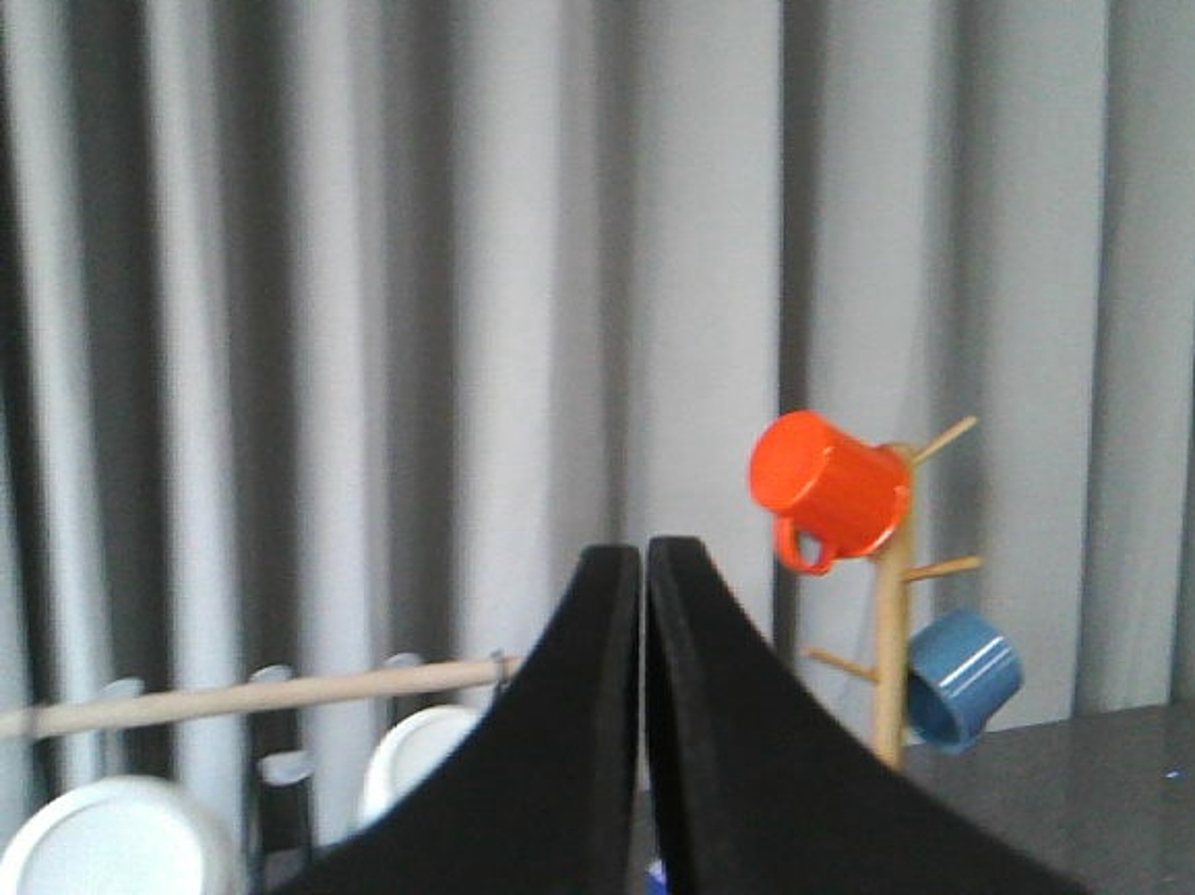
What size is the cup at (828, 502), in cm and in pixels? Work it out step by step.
True size: about 9.0 cm
Edges: (751, 465), (890, 533)
Size in pixels = sqrt((890 - 751)^2 + (533 - 465)^2) = 155 px
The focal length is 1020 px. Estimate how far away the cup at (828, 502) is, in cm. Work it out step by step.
Distance = focal length * true size / size in pixels = 1020 * 9.0 / 155 = 59.2 cm
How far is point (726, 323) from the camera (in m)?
0.74
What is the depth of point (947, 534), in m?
0.86
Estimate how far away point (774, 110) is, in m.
0.72
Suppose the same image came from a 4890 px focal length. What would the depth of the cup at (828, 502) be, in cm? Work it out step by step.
Distance = focal length * true size / size in pixels = 4890 * 9.0 / 155 = 283.9 cm
